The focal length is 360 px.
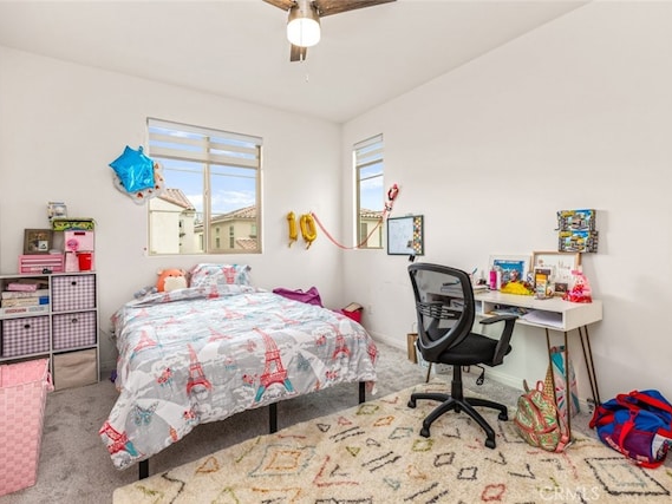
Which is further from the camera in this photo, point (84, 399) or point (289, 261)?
point (289, 261)

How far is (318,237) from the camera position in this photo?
4.64m

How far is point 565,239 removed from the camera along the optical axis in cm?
251

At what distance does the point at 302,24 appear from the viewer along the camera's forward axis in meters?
2.16

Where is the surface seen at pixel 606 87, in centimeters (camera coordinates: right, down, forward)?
(179, -109, 234)

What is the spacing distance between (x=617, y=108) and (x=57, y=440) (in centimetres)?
404

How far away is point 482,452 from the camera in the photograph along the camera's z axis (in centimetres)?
194

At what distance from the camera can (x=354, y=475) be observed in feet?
5.82

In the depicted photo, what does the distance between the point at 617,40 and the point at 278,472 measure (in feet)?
10.8

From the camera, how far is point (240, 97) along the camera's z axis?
3952 mm

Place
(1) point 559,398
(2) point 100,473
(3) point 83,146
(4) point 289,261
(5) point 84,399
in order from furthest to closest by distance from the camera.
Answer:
1. (4) point 289,261
2. (3) point 83,146
3. (5) point 84,399
4. (1) point 559,398
5. (2) point 100,473

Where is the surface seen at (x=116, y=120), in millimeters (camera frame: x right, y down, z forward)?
(-2082, -1243, 3387)

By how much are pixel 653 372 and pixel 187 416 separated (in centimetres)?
273

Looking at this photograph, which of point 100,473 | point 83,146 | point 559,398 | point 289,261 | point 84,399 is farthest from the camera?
point 289,261

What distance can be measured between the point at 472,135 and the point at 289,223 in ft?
7.41

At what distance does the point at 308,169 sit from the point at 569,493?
3.92 metres

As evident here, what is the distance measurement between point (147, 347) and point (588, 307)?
2.66 meters

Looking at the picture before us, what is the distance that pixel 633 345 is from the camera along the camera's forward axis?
2.26 m

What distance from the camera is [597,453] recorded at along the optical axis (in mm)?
1914

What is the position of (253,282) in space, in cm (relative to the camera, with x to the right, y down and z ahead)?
(-96, 35, 413)

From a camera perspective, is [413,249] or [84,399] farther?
[413,249]

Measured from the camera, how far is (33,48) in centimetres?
298

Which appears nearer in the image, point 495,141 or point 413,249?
point 495,141
